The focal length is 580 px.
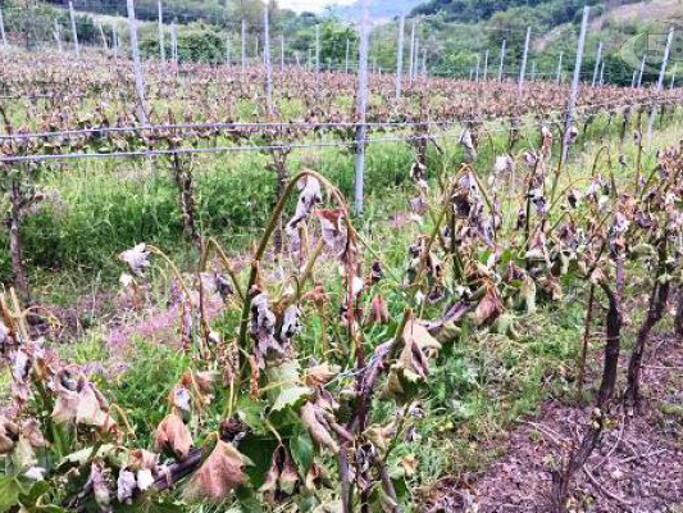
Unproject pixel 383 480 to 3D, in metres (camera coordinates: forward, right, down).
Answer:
(1.19, 0.09, 0.46)

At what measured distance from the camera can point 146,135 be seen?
5191 millimetres

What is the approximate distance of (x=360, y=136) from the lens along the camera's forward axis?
526 cm

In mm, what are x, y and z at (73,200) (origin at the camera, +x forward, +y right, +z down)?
(5016, -2346, -488)

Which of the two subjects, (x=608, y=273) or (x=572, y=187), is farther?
(x=608, y=273)

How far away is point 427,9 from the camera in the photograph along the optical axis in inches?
2484

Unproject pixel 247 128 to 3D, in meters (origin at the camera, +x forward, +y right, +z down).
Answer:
(6.06, -0.98, -1.34)

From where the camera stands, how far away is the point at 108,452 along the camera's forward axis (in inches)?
33.4

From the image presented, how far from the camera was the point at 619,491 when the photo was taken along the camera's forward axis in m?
2.36

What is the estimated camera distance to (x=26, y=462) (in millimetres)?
821

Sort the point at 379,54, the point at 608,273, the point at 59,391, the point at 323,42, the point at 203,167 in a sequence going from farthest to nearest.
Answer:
the point at 323,42 > the point at 379,54 > the point at 203,167 > the point at 608,273 > the point at 59,391

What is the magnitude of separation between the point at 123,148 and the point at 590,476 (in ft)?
15.3

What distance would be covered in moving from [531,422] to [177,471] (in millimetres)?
2249

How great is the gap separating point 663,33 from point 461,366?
19650mm

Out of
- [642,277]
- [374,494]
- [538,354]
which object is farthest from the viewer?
[642,277]

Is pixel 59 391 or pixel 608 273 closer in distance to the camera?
pixel 59 391

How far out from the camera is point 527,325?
3.55 m

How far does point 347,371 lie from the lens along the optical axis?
116cm

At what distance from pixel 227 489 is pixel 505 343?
108 inches

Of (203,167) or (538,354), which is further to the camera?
(203,167)

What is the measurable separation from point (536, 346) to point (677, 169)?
1188 mm

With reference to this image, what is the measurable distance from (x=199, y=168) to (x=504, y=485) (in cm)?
458

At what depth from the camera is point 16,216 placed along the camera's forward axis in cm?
370
